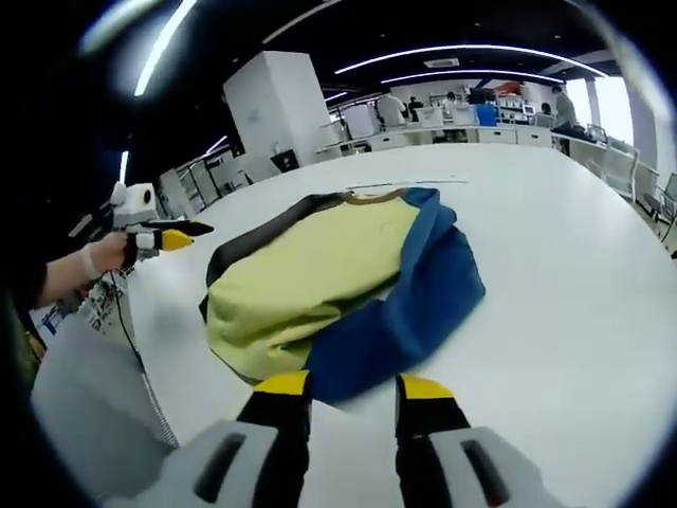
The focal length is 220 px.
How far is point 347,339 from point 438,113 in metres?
2.424

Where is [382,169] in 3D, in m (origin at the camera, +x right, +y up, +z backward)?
(0.101, 0.300, -0.619)

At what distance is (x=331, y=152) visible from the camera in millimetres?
2776

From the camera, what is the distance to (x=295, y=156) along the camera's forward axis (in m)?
2.563

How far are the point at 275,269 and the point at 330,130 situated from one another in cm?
260.1

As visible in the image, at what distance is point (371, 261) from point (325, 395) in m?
0.139

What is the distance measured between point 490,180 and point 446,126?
1949 mm

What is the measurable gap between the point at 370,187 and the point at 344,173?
287mm

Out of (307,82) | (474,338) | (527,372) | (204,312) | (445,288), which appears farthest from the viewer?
(307,82)

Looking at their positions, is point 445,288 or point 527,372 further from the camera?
point 445,288

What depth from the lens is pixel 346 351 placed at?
14.2 cm

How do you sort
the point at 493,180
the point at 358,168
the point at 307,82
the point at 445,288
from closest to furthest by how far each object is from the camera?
the point at 445,288 → the point at 493,180 → the point at 358,168 → the point at 307,82

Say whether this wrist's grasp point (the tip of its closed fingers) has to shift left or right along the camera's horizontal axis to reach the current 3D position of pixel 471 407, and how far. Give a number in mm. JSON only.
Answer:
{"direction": "right", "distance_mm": 62}

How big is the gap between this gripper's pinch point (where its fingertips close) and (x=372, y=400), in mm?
29

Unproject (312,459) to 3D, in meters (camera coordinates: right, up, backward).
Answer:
(-0.022, -0.117, -0.099)

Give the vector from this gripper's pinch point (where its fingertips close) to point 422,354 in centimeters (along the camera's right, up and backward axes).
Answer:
(3.7, 0.0, -0.5)

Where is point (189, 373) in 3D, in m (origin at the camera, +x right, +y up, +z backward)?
(-0.174, -0.113, -0.179)

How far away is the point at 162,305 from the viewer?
0.340 metres

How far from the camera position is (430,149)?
0.758 metres

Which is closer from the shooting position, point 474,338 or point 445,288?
point 474,338

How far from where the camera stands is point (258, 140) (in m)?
2.622

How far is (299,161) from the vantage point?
261.9 centimetres

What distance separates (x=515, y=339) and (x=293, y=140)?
301.6 centimetres

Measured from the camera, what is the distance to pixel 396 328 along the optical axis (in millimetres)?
136

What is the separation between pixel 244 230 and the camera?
525mm

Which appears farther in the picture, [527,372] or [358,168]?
[358,168]

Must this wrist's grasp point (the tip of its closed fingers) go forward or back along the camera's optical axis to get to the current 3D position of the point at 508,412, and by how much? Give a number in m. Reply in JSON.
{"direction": "back", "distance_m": 0.041}
